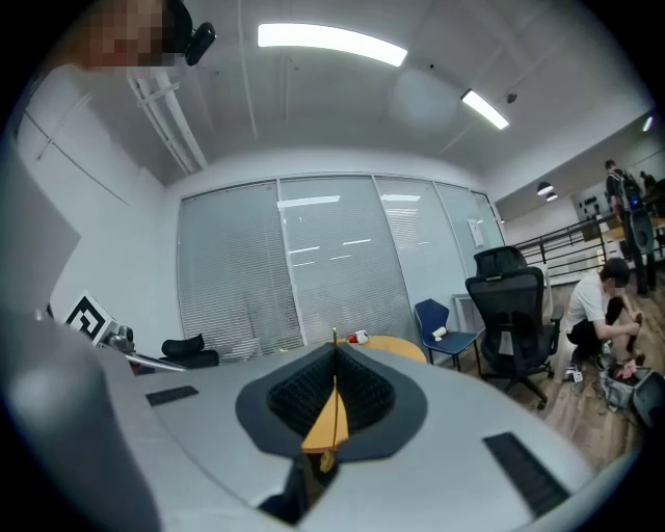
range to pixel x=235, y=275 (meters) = 1.2
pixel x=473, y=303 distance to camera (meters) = 1.7
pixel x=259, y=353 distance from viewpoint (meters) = 1.2
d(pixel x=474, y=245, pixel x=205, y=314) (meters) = 3.5
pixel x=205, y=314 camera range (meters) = 1.1
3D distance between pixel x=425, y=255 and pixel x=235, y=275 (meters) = 2.0
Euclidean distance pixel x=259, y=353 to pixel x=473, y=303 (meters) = 2.6
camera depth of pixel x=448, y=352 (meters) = 1.0
